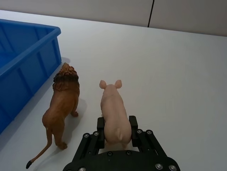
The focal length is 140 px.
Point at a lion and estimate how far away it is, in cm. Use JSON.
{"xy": [65, 103], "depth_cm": 16.4}
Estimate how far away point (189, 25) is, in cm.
46.7
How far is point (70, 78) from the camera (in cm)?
17.2
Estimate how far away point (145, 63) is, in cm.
31.9
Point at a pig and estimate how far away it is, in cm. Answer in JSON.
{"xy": [113, 107], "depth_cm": 16.4}
